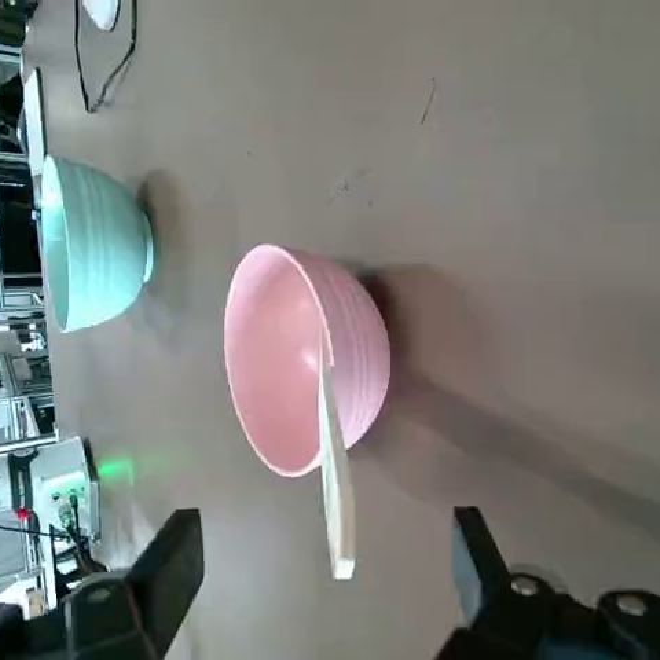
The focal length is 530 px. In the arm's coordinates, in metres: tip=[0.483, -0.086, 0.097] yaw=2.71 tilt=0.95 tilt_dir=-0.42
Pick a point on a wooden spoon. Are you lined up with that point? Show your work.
Wooden spoon: at (336, 475)
Going straight down, the gripper lands at: (541, 448)
Offset right in the image ≈ 0.006 m (as if seen from straight overhead; perspective puts the point's pixel left of the landing spot)
Offset up in the image ≈ 0.016 m (as if seen from straight overhead; perspective puts the point's pixel below the landing spot)
Image right, in the arm's axes = (cos(yaw), sin(yaw)) = (cos(2.71), sin(2.71)) = (-0.908, 0.418)
Image up, in the arm's axes = (-sin(yaw), cos(yaw)) = (-0.418, -0.908)
Move = offset right * image right + offset up * image up = 0.006 * (-0.908, 0.418) + 0.016 * (-0.418, -0.908) = (-0.012, -0.012) m
Target = tip + move = (0.483, -0.086) + (-0.012, -0.012) = (0.471, -0.098) m
Length of the move = sqrt((-0.012)^2 + (-0.012)^2) = 0.017 m
Lined up (within 0.02 m)? 0.017 < 0.02, so yes
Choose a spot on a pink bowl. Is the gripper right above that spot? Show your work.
Pink bowl: at (305, 362)
Going straight down, the gripper lands at: (541, 448)
Offset right in the image ≈ -0.156 m
Offset up in the image ≈ 0.015 m
Image right, in the arm's axes = (cos(yaw), sin(yaw)) = (cos(2.71), sin(2.71)) = (-0.908, 0.418)
Image up, in the arm's axes = (-sin(yaw), cos(yaw)) = (-0.418, -0.908)
Move = offset right * image right + offset up * image up = -0.156 * (-0.908, 0.418) + 0.015 * (-0.418, -0.908) = (0.135, -0.079) m
Target = tip + move = (0.483, -0.086) + (0.135, -0.079) = (0.618, -0.165) m
Length of the move = sqrt(0.135^2 + (-0.079)^2) = 0.156 m
Lined up (within 0.02 m)? 0.156 >= 0.02, so no
